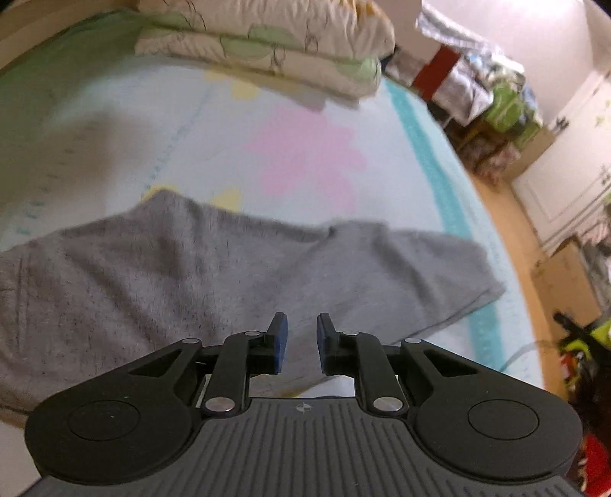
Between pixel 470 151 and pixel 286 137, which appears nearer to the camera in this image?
pixel 286 137

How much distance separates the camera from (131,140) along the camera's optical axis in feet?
1.14

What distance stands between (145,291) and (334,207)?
0.970 ft

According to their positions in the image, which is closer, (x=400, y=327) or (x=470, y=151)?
(x=400, y=327)

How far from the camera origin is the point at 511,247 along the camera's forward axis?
154.8 cm

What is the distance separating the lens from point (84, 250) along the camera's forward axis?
229 millimetres

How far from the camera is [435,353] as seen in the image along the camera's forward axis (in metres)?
0.08

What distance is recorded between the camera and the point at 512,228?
174.2 centimetres

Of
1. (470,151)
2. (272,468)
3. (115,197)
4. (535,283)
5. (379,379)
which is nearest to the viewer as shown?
(272,468)

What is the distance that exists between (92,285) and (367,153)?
1.789 ft

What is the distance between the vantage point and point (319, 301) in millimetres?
328

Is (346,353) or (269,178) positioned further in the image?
(269,178)

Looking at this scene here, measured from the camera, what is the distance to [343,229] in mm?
408

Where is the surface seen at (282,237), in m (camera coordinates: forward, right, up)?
(0.353, -0.026, 0.020)

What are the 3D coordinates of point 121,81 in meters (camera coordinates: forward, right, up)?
(0.408, -0.363, 0.344)

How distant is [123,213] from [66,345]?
0.16 m

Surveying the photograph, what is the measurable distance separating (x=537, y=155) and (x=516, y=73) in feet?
3.78

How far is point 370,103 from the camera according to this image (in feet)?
2.50

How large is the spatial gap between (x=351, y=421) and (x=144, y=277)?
25.6 cm

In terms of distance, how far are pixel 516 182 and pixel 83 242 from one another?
3257mm

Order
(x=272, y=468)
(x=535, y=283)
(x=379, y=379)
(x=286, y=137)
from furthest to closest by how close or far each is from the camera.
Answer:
1. (x=535, y=283)
2. (x=286, y=137)
3. (x=379, y=379)
4. (x=272, y=468)

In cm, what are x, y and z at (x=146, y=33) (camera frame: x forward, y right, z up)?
(45.5, -37.8, 53.1)

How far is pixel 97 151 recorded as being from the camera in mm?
312
